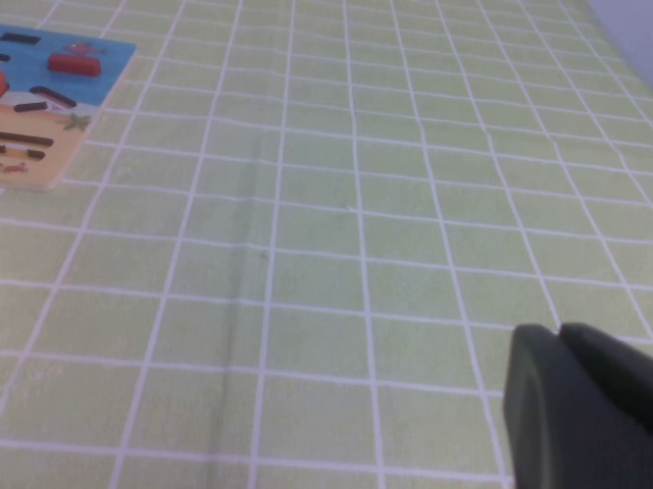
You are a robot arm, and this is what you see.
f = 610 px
In the depth comparison of pixel column 205, row 166 and pixel column 494, row 340, the closer one is pixel column 494, row 340.
In the comparison between pixel column 345, row 137 and pixel column 360, row 266, the closer to the camera is pixel column 360, row 266.
Measured from the camera, pixel column 594, row 102 is 49.2 centimeters away.
The distance from the camera to pixel column 615, row 361 is 9.1 centimeters.
Pixel column 345, row 137 lies at a distance from pixel column 594, row 102 of about 22.2 centimeters.
The real-world distance between pixel column 205, row 166 and pixel column 360, row 266 is approximately 11.5 centimeters.
